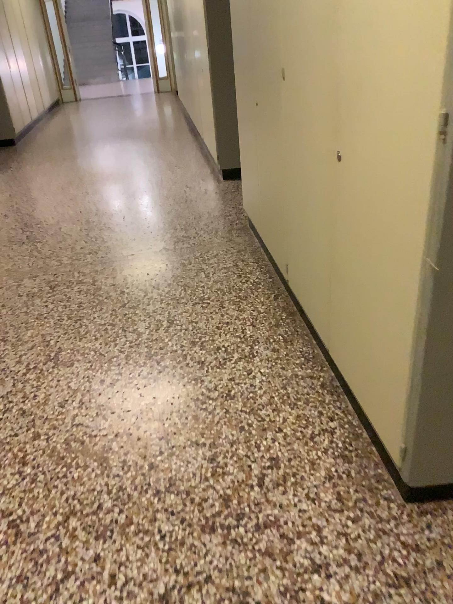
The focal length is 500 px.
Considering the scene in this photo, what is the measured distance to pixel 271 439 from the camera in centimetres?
187

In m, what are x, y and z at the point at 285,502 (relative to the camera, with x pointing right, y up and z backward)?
(0.19, -0.67, -1.62)

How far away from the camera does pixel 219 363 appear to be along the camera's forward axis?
2.31 m

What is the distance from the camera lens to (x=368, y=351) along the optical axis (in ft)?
5.29

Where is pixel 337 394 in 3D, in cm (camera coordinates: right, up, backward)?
(46, -40, -205)

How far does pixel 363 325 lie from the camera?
5.32 feet

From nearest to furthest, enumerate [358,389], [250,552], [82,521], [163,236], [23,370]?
[250,552] < [82,521] < [358,389] < [23,370] < [163,236]

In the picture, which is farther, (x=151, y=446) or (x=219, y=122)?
(x=219, y=122)

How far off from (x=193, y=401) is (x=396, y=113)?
1.37 m

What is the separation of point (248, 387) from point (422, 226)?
119 centimetres

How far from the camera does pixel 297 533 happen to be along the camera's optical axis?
1520 mm

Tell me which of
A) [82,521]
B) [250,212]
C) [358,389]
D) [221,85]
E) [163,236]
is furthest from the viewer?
[163,236]

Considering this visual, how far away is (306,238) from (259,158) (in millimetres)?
809

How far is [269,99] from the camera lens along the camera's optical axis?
240 centimetres

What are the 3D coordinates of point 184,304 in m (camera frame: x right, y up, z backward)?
(-0.23, -0.05, -2.84)

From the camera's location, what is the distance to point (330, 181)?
5.73 feet

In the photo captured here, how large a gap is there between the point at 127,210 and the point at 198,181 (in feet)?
2.79

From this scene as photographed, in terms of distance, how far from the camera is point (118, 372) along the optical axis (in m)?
2.32

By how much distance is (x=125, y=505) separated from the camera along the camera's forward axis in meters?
1.67

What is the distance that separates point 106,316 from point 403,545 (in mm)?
1889

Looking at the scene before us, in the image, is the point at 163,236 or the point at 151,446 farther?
the point at 163,236

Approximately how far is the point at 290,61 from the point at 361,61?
702mm

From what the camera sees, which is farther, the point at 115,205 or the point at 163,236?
the point at 115,205
